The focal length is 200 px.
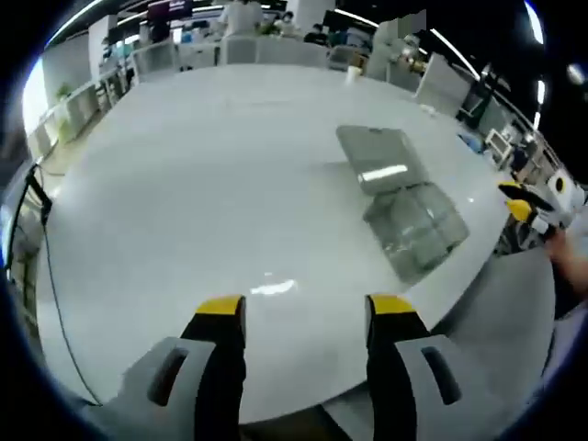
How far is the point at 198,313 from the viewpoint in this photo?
0.264ft

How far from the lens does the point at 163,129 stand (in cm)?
33.3

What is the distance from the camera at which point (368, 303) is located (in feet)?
0.310

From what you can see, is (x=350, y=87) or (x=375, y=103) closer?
(x=375, y=103)

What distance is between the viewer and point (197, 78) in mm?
580

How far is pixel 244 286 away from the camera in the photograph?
0.188m

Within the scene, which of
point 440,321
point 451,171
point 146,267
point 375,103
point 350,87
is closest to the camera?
point 146,267

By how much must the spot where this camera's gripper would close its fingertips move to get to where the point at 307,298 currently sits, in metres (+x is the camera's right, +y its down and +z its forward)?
(0.009, 0.038, 0.069)

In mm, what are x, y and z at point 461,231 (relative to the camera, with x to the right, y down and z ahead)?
(260, 27, 237)

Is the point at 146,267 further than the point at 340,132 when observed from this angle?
No

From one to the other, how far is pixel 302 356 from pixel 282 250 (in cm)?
12.0

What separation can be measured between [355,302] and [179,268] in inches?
7.87

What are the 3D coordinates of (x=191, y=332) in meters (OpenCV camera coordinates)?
(-0.048, 0.052, 0.064)

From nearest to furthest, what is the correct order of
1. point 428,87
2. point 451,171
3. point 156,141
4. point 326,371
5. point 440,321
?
point 326,371 → point 440,321 → point 156,141 → point 451,171 → point 428,87

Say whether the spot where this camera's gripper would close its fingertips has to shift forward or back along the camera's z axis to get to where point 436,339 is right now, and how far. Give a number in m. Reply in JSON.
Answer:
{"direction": "back", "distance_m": 0.074}

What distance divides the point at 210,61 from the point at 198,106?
7.126 ft

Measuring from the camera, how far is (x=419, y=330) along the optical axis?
6.0 cm

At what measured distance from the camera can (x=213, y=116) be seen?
15.10 inches

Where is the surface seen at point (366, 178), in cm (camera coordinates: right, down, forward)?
(9.2, -5.0, 26.4)

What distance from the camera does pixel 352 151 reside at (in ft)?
0.898

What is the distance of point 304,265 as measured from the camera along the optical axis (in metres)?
0.215

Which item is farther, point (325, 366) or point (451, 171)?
point (451, 171)

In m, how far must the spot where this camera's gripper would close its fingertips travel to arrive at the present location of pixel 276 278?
0.081

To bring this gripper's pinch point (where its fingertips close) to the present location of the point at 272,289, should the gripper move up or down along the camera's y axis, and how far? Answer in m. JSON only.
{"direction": "down", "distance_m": 0.028}

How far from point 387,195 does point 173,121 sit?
47.9 centimetres

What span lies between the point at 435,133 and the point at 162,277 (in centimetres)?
95.6

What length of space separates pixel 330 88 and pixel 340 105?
0.185 metres
